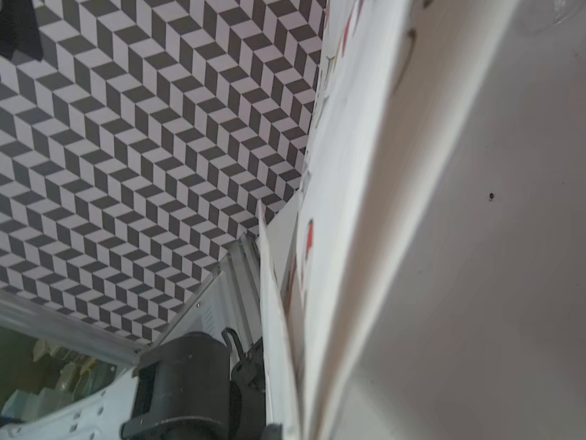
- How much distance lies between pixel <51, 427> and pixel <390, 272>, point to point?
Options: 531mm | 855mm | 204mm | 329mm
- 329mm
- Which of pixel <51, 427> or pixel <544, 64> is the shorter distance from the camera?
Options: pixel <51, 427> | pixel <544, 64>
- pixel <51, 427>
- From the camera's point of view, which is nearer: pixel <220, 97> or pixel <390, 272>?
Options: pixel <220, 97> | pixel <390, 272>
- pixel <390, 272>
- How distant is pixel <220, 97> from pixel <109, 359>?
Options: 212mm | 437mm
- 437mm
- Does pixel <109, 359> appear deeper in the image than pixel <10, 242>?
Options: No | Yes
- Yes
